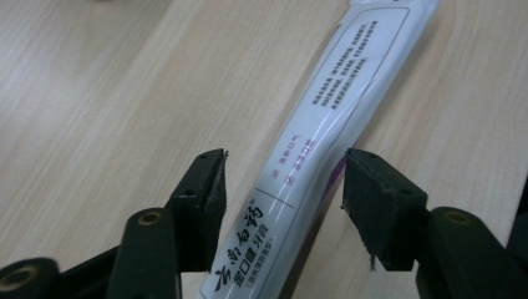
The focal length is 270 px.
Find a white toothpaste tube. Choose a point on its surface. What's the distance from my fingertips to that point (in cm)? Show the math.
Where the fingertips would meet: pixel (287, 167), depth: about 11.4 cm
White toothpaste tube: pixel (381, 24), depth: about 12.3 cm
Forward = object depth - fingertip depth = 12.3 - 11.4 = 0.9 cm
Right of the fingertips: about 4.4 cm
Down from the fingertips: about -6.5 cm
Total distance = sqrt(forward^2 + right^2 + down^2) = sqrt(0.9^2 + 4.4^2 + (-6.5)^2) = 7.9 cm
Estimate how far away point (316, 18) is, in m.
0.155
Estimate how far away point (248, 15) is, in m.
0.163
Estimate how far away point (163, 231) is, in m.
0.062
